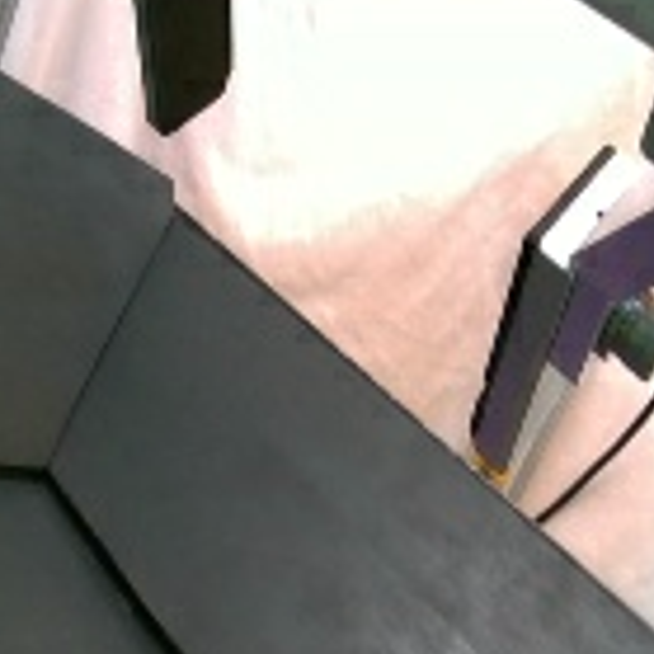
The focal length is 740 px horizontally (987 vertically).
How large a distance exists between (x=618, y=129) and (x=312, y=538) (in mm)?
312

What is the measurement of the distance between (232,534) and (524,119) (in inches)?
12.92

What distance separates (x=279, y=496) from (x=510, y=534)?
144 mm

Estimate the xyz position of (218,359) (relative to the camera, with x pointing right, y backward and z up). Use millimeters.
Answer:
(-79, -534, -18)

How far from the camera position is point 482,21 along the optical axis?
2.031ft

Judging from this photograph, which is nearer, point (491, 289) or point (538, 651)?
point (538, 651)

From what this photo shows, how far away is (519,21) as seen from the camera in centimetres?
60.2

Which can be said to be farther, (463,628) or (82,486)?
(82,486)

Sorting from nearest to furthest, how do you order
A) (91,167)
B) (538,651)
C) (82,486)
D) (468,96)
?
(538,651) < (82,486) < (91,167) < (468,96)

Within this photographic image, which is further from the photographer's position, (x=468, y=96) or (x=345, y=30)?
(x=345, y=30)

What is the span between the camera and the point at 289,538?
449 millimetres

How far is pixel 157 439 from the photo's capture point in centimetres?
49.0

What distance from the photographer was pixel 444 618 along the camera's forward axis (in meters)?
0.42

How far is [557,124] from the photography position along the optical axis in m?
0.57

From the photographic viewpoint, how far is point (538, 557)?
0.45m

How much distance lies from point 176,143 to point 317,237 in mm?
180

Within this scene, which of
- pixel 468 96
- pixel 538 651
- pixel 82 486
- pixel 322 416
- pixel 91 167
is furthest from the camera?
pixel 468 96

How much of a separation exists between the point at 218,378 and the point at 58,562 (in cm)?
15.1

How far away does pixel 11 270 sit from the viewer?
47.6 centimetres

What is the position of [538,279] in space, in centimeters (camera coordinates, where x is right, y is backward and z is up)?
(3.1, -11.1, 0.5)

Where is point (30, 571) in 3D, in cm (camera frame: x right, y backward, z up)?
(-16.6, -39.8, -10.3)

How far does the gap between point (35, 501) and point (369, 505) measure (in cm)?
21.4

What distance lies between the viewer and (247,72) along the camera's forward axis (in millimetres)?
719
